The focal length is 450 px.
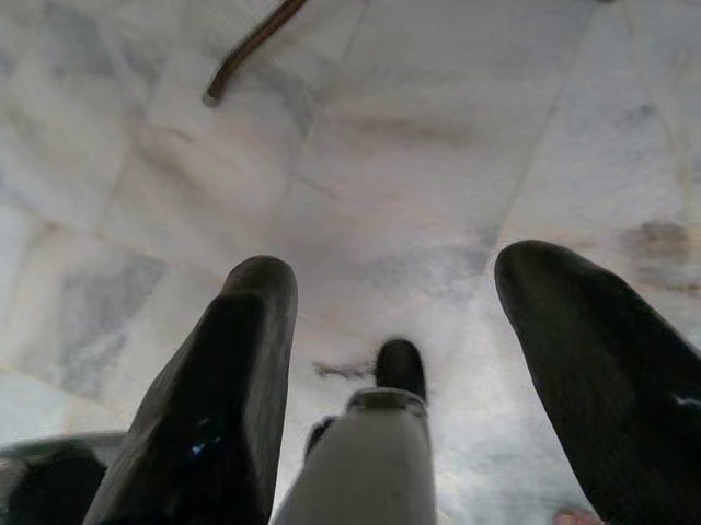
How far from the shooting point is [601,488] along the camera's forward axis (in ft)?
0.22

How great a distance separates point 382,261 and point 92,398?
1.658 ft

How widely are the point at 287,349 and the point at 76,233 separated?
80.2 cm

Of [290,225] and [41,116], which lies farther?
[41,116]

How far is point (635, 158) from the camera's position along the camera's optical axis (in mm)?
624

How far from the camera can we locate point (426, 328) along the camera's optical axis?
62.5 cm

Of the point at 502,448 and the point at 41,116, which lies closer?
the point at 502,448

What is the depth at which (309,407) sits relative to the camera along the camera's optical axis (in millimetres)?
639

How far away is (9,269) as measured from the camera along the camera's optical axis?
751 mm

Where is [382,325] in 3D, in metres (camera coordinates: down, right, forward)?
(0.094, 0.046, 0.634)

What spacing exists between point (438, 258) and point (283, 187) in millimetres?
259

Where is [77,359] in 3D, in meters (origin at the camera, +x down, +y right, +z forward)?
(0.159, -0.438, 0.704)

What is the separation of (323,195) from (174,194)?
9.61 inches

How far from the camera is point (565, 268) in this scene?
0.261 feet

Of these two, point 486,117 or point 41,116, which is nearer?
point 486,117

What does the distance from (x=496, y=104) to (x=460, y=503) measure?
569 millimetres

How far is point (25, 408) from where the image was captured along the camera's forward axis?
0.71 m

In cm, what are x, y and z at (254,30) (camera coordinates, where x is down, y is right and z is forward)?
(-37.4, -15.6, 71.3)

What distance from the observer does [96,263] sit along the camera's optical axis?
0.72 metres

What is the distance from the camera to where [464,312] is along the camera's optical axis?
0.62m

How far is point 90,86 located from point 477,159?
2.332ft
